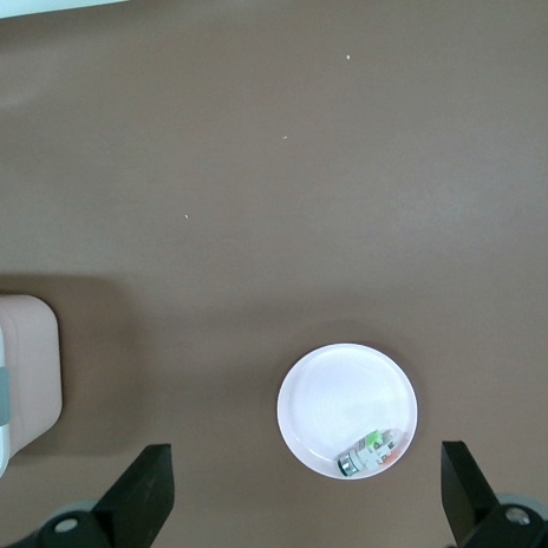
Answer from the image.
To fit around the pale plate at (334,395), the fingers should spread 18.6 centimeters.
